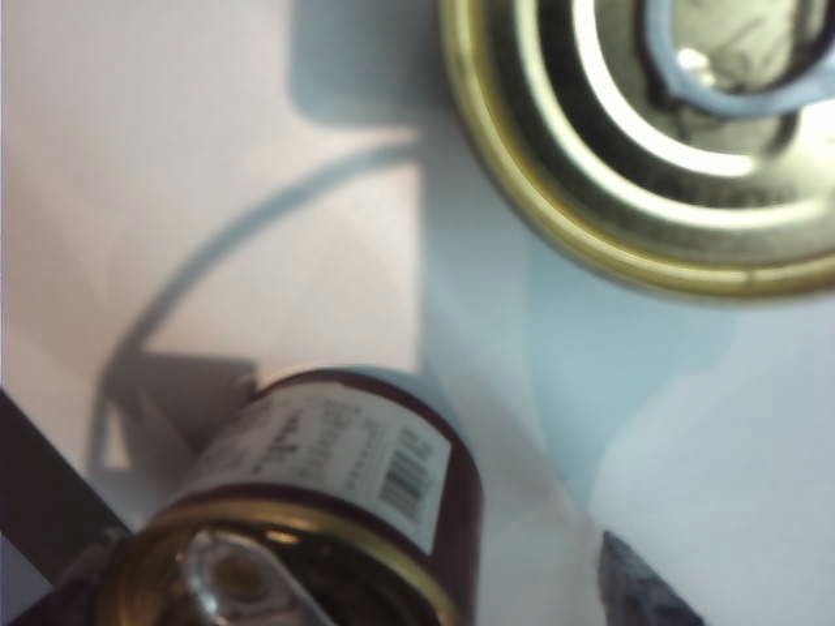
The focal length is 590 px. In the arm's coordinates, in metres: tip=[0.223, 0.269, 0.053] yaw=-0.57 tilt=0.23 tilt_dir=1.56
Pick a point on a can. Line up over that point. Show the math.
Can: at (329, 507)
Where the gripper would land: (393, 469)
Error right in the picture ≈ -0.001 m
Error up in the picture ≈ 0.018 m, ignoring height (the point only appears below the landing spot because of the viewpoint)
Picture right, in the arm's axes = (cos(yaw), sin(yaw)) = (cos(-0.57), sin(-0.57)) = (0.842, -0.540)
Picture up, in the arm's axes = (-sin(yaw), cos(yaw)) = (0.540, 0.842)
Move = error right × picture right + error up × picture up = -0.001 × (0.842, -0.540) + 0.018 × (0.540, 0.842) = (0.009, 0.016) m
New position = tip + move = (0.223, 0.269) + (0.009, 0.016) = (0.232, 0.285) m
Length of the move = √(0.009² + 0.016²) = 0.018 m
Lined up before the move (within 0.02 m)? 0.018 < 0.02, so yes
